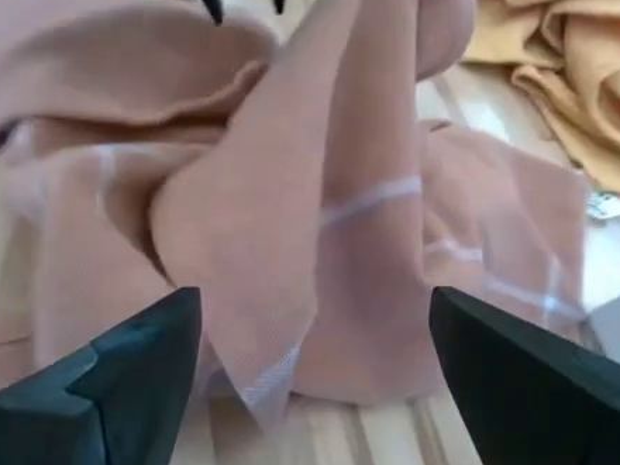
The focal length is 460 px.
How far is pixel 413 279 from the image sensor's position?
0.648 ft

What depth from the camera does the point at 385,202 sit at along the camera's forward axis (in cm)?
18.9

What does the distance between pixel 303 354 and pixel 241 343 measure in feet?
0.158

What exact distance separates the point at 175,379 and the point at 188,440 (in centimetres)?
11.5

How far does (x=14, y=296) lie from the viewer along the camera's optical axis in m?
0.185

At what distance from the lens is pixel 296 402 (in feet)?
0.665

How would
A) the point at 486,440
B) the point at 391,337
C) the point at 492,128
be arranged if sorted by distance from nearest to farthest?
the point at 486,440 → the point at 391,337 → the point at 492,128

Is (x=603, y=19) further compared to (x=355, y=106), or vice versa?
(x=603, y=19)

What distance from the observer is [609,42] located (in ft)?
1.360

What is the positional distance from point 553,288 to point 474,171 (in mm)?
82

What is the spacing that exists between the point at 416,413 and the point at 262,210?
130 mm

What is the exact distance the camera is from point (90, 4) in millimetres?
215

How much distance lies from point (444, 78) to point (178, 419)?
38.0 cm

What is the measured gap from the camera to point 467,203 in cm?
26.1

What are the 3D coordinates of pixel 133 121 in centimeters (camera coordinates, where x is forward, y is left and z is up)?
(21.3, 8.4, 5.3)

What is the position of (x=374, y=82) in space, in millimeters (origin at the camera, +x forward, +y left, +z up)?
(179, -24, 58)

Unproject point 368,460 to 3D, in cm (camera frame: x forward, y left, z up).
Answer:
(20.0, -2.5, -9.9)

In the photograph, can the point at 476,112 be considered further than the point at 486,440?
Yes

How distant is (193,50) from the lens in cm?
22.9

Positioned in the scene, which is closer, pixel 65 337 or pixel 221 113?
pixel 65 337

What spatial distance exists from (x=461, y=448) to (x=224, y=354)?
0.429 ft

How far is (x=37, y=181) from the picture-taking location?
0.174 metres

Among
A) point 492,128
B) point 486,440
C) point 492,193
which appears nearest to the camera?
point 486,440
